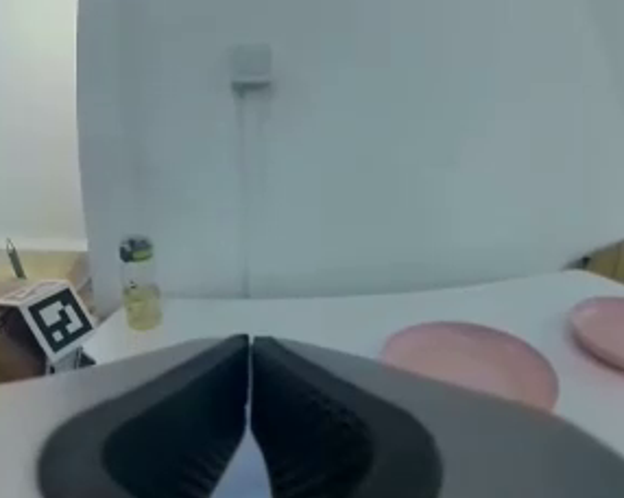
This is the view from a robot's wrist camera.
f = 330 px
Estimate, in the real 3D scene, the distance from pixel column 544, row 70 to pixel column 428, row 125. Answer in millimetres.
Just about 468 millimetres.
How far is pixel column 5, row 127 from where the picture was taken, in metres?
About 0.755 metres from the camera.
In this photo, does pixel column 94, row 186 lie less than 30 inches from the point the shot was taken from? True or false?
True
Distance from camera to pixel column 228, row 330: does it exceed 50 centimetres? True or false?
True
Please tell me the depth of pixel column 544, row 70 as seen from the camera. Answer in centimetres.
Somewhere near 80.5 centimetres.
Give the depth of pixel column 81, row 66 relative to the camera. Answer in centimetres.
About 50.1 centimetres from the camera.
